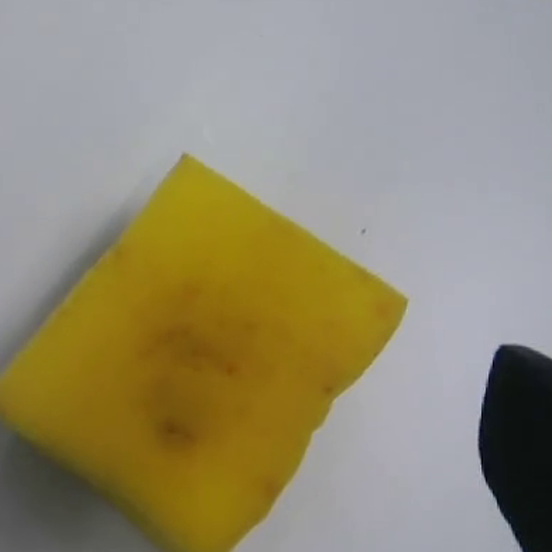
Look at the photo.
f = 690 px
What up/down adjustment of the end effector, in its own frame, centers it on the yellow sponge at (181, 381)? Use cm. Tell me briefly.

Move the gripper 6.4 cm down.

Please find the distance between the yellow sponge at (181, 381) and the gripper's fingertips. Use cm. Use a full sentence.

The yellow sponge at (181, 381) lies roughly 13.1 cm from the fingertips.

